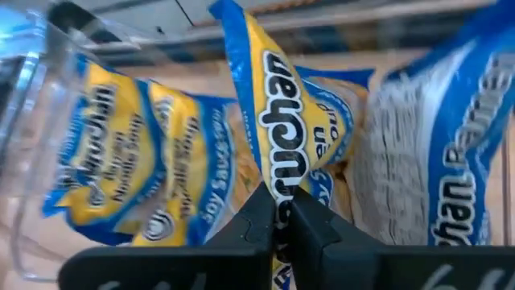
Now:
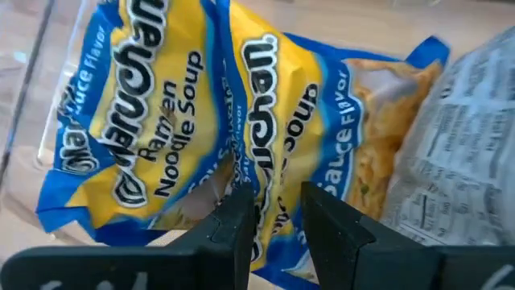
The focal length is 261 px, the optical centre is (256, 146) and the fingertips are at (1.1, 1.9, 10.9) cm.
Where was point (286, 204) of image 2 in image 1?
[189, 192]
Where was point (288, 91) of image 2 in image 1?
[176, 123]
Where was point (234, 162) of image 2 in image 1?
[170, 179]
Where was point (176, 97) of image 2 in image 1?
[123, 140]
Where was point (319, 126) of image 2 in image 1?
[201, 140]
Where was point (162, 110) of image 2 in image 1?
[114, 148]
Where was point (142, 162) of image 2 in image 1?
[104, 181]
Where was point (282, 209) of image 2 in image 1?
[185, 195]
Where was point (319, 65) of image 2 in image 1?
[198, 107]
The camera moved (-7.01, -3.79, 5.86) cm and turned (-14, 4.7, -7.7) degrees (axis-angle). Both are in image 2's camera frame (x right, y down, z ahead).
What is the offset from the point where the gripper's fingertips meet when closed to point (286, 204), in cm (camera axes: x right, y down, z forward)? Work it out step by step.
Match in image 1: (189, 192)
Lens distortion: small
With the camera's turn undone = (189, 192) rotated by (14, -4.7, 7.7) degrees = (165, 117)
Disparity in x = 165 − 286 = -121 px
Pixels from centre = 165 − 256 = -91 px
Depth = (focal length × move right − pixels from centre × move ahead) ÷ disparity = (261 × (-7.01) − (-91) × 5.86) ÷ (-121) = (-1829.61 − (-533.26)) ÷ (-121) = -1296.35 ÷ (-121) = 10.7 cm
Right of the camera = (x − centre x) × depth ÷ focal length = (286 − 256) × 10.7 ÷ 261 = 1.2 cm
Down from the camera = (y − centre y) × depth ÷ focal length = (204 − 146) × 10.7 ÷ 261 = 2.4 cm
From the fingertips = (right, down, depth) − fingertips = (1.2, 2.4, 10.7) − (1.1, 1.9, 10.9) = (0.1, 0.5, -0.2) cm
Between the fingers? yes
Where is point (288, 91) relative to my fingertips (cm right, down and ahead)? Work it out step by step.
Match in image 1: (176, 123)
Lens distortion: small
With the camera's turn undone = (176, 123) rotated by (14, -4.7, 7.7) degrees = (155, 41)
Disparity in x = 155 − 288 = -133 px
Pixels from centre = 155 − 256 = -101 px
Depth = (focal length × move right − pixels from centre × move ahead) ÷ disparity = (261 × (-7.01) − (-101) × 5.86) ÷ (-133) = (-1829.61 − (-591.86)) ÷ (-133) = -1237.75 ÷ (-133) = 9.3 cm
Right of the camera = (x − centre x) × depth ÷ focal length = (288 − 256) × 9.3 ÷ 261 = 1.1 cm
Down from the camera = (y − centre y) × depth ÷ focal length = (91 − 146) × 9.3 ÷ 261 = -2.0 cm
From the fingertips = (right, down, depth) − fingertips = (1.1, -2.0, 9.3) − (1.1, 1.9, 10.9) = (0.0, -3.9, -1.6) cm
Between the fingers? no
